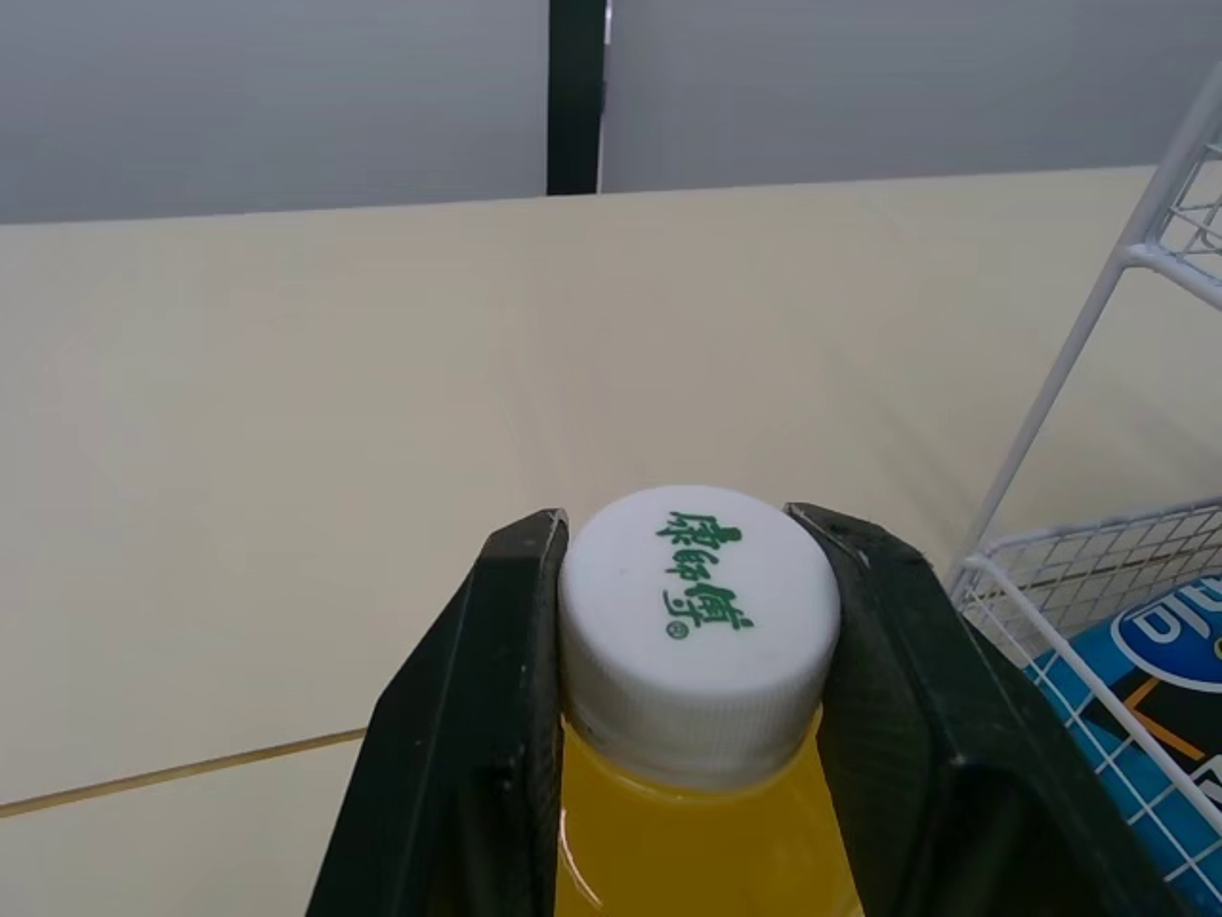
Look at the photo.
camera to the white cap @ [697, 597] distance pls
Report lengths in centimetres.
7.9
Measure the width of the white cap @ [697, 597] from the image. Report lengths in centimetres.
2.7
